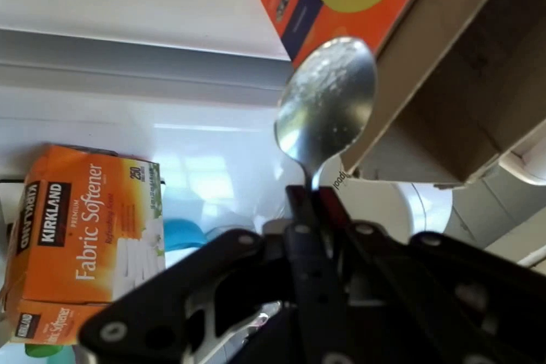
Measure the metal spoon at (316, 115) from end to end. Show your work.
True span ~ 4.8 cm
Endpoints: (286, 154), (369, 49)
Apparent span = sqrt((369 - 286)**2 + (154 - 49)**2) = 134 px
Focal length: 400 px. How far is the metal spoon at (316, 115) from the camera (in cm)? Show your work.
Distance from the camera = focal length * true span / apparent span = 400 * 4.8 / 134 = 14.3 cm
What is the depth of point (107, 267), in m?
0.382
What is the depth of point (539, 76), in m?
0.231
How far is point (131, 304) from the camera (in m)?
0.093
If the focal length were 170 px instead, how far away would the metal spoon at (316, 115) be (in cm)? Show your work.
Distance from the camera = focal length * true span / apparent span = 170 * 4.8 / 134 = 6.1 cm
